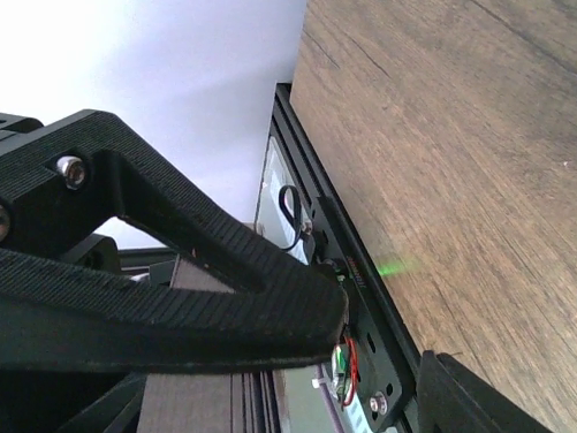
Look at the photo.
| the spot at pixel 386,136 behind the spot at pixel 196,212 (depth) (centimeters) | 21.3 |
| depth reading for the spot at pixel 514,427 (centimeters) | 6.0 |
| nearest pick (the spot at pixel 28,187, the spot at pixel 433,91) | spot at pixel 28,187 |
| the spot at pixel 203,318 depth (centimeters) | 7.2 |
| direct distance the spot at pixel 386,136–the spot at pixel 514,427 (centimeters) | 26.5 |
